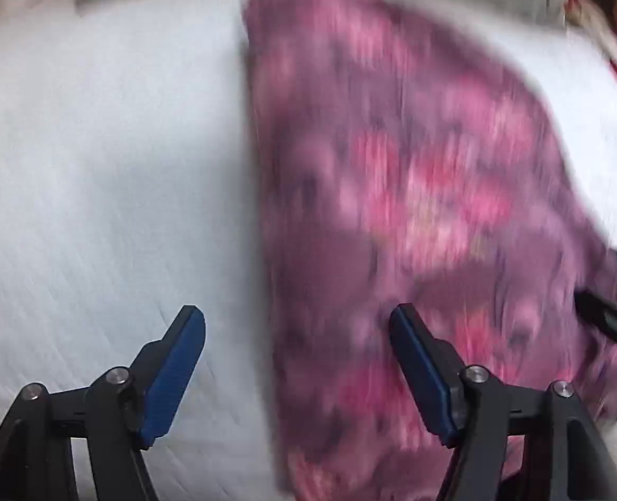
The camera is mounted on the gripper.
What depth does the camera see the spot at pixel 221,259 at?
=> Relative to the camera, the spot at pixel 221,259 sits at a depth of 152 millimeters.
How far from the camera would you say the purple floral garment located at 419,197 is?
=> The camera's distance to the purple floral garment located at 419,197 comes out to 129 millimeters.
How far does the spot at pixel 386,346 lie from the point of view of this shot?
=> The spot at pixel 386,346 appears at a camera distance of 116 millimeters.
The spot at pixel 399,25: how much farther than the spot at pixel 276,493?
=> The range offset of the spot at pixel 399,25 beyond the spot at pixel 276,493 is 28 millimeters.
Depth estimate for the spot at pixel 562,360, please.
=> The spot at pixel 562,360 lies at roughly 115 millimeters from the camera.
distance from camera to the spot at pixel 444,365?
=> The spot at pixel 444,365 is at a depth of 80 millimeters.
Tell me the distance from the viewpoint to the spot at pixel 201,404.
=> The spot at pixel 201,404 sits 135 millimeters from the camera.
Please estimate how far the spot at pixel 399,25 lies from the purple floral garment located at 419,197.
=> The distance from the spot at pixel 399,25 to the purple floral garment located at 419,197 is 114 millimeters.
